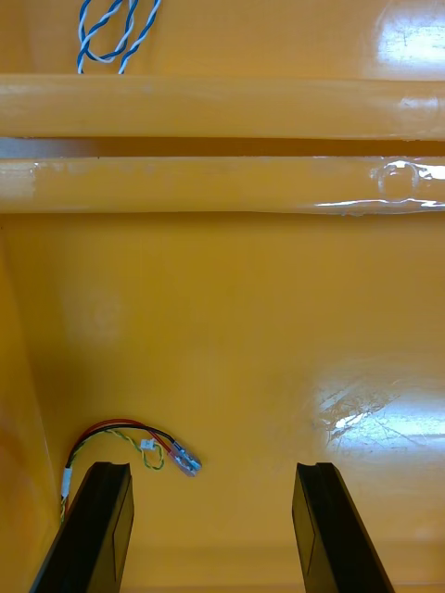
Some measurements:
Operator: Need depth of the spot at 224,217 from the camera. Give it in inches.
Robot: ~6.8 in
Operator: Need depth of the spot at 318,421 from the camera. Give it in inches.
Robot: ~8.4 in
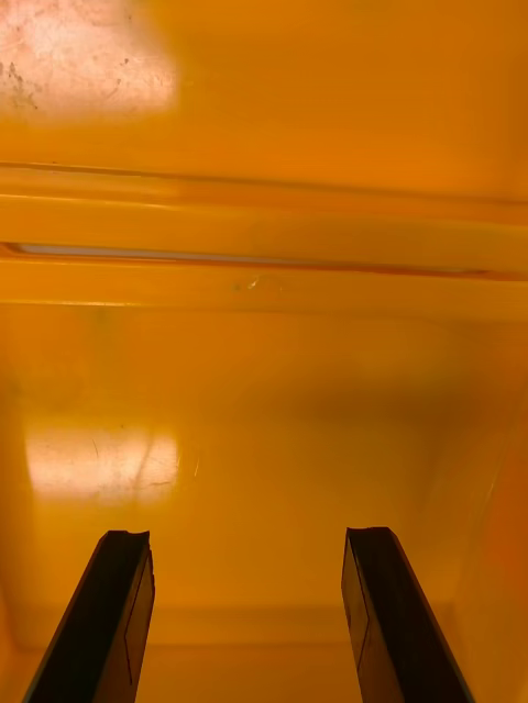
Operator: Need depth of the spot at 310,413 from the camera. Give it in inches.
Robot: ~9.1 in
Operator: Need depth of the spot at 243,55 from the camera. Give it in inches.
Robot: ~6.6 in
